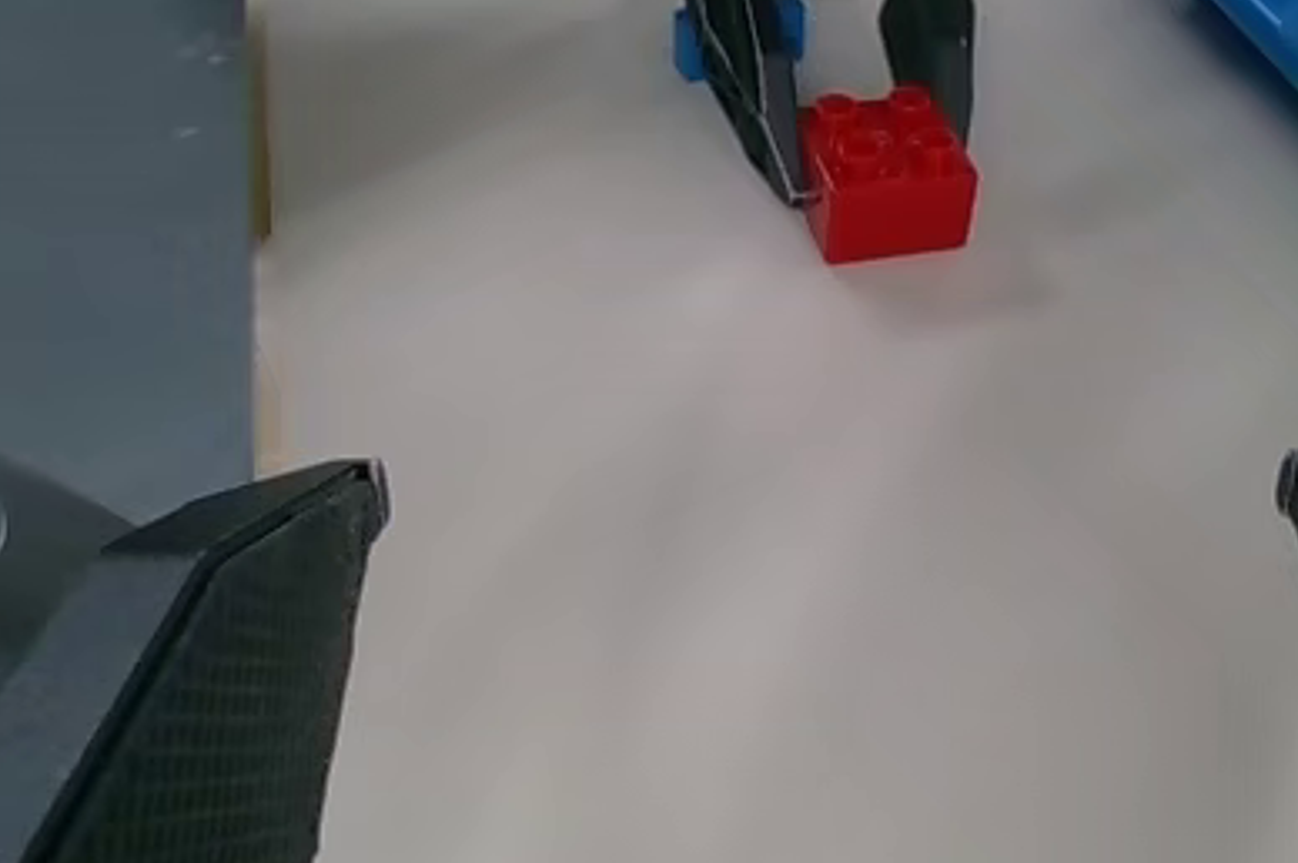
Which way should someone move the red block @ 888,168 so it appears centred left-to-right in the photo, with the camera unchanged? left
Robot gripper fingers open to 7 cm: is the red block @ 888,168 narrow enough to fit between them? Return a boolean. true
